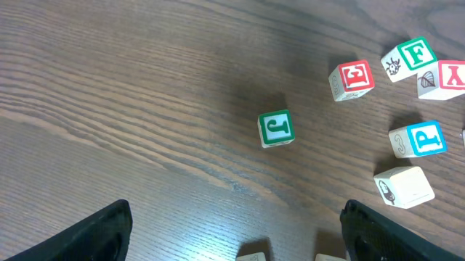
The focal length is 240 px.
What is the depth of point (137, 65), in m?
0.282
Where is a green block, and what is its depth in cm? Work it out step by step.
Location: (275, 122)
Edges: (259, 132), (292, 125)
Apparent size = √((292 - 259)² + (132 - 125)²) = 34 px
Real size ≈ 3.2 cm
Distance from the camera = focal length × real size / apparent size = 240 × 3.2 / 34 = 22.6 cm
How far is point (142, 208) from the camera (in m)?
0.252
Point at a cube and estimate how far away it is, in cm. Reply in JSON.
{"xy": [405, 191], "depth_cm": 21.0}
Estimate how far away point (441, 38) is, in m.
0.264
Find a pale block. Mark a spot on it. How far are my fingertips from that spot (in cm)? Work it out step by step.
Where the fingertips would meet: pixel (231, 214), depth ≈ 9.5 cm
Pale block: pixel (441, 76), depth ≈ 22.6 cm
Ahead = object depth - fingertip depth = 22.6 - 9.5 = 13.1 cm
Right of the fingertips ≈ 20.2 cm
Down from the fingertips ≈ -8.7 cm
Distance = √(ahead² + right² + down²) = √(13.1² + 20.2² + (-8.7)²) = 25.6 cm
